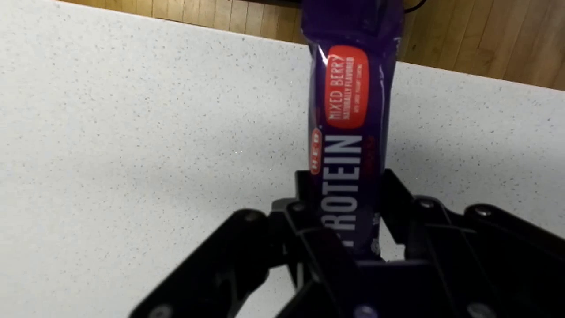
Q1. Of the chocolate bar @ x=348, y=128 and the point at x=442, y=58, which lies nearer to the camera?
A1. The chocolate bar @ x=348, y=128.

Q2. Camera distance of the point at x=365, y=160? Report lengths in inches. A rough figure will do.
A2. 6 inches.

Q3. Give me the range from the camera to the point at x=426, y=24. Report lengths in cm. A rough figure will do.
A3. 113 centimetres.

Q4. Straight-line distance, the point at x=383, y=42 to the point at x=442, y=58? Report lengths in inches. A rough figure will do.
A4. 46 inches.

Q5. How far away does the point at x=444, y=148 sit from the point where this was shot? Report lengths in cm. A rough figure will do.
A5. 37 centimetres.

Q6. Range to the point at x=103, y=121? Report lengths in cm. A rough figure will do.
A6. 40 centimetres.

